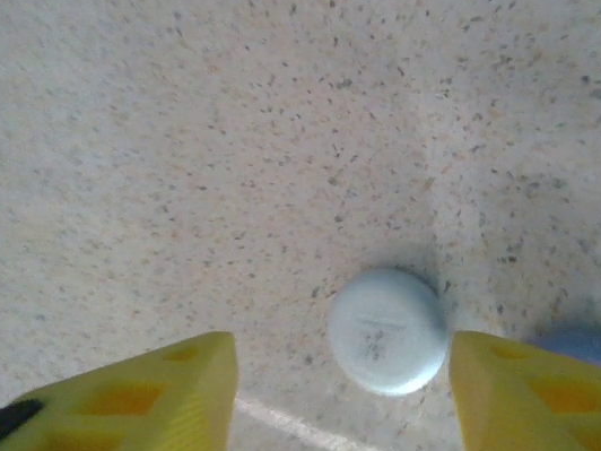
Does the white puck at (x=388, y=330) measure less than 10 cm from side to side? yes
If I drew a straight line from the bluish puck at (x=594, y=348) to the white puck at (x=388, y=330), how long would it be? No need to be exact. 7 cm
